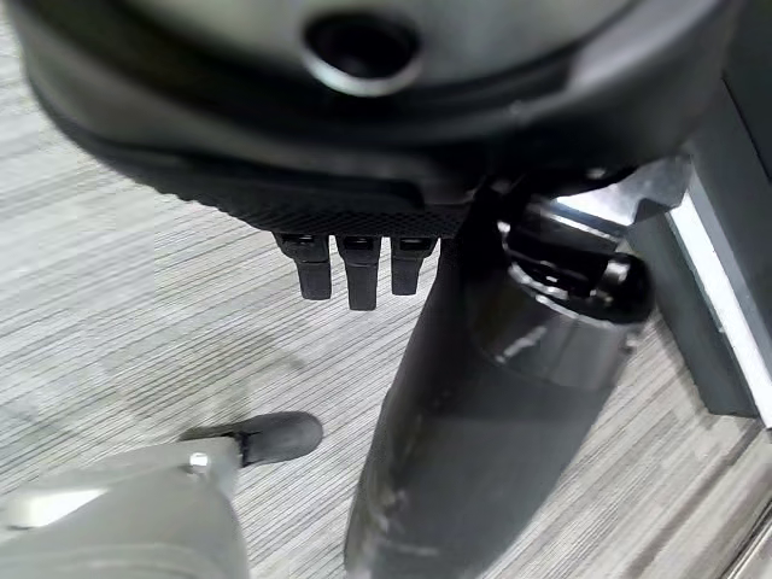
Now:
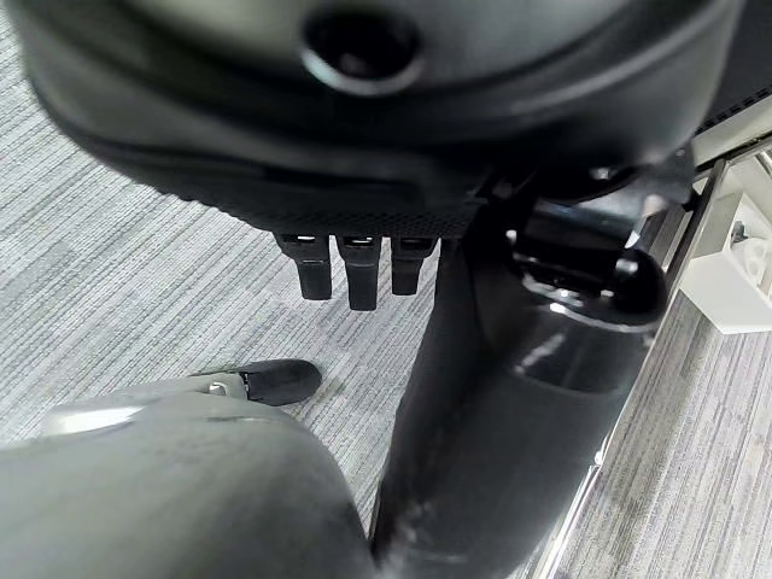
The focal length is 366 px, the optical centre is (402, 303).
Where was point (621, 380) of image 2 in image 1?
on the gripper
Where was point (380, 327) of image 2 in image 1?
hidden
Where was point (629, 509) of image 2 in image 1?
out of view
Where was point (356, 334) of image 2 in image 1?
hidden
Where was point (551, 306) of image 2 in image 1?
moved
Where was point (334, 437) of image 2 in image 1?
hidden
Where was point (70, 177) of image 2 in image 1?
hidden
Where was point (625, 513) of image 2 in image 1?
out of view
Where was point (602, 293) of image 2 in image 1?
on the gripper
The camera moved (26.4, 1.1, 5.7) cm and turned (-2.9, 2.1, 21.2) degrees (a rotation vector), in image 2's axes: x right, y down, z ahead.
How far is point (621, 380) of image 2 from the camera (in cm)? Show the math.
Same point in image 1: it moves with the camera, so can't triangulate
Depth ≈ 5.7 cm
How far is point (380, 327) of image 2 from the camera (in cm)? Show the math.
Same point in image 1: hidden, so can't triangulate
Depth ≈ 64.5 cm
